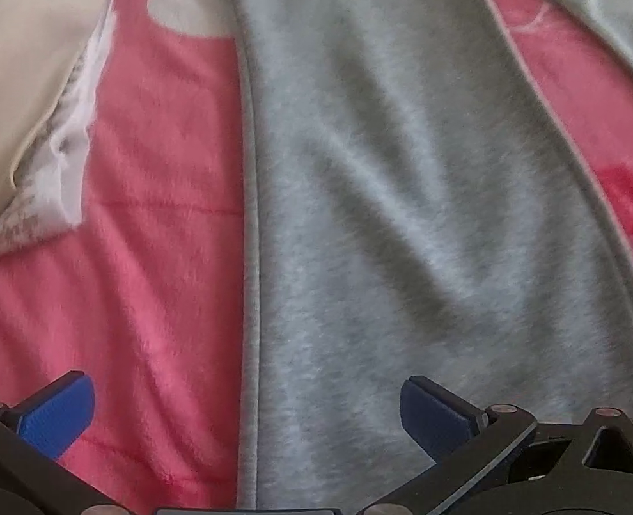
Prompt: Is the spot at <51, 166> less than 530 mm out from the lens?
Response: yep

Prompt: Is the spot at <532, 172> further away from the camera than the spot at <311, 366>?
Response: yep

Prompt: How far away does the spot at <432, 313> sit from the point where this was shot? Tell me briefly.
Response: About 217 mm.

